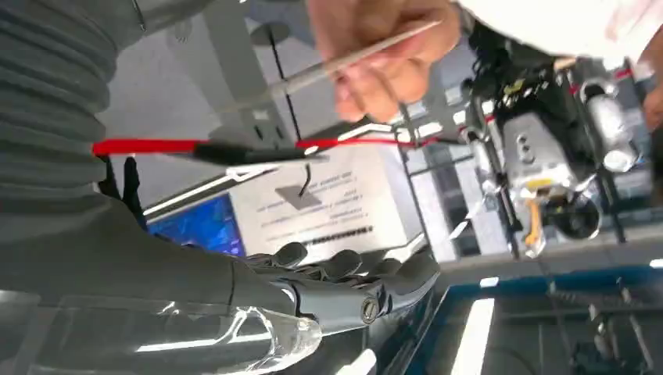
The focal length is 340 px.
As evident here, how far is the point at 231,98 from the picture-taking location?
100.7 centimetres

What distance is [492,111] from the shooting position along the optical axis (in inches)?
67.03

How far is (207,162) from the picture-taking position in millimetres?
902
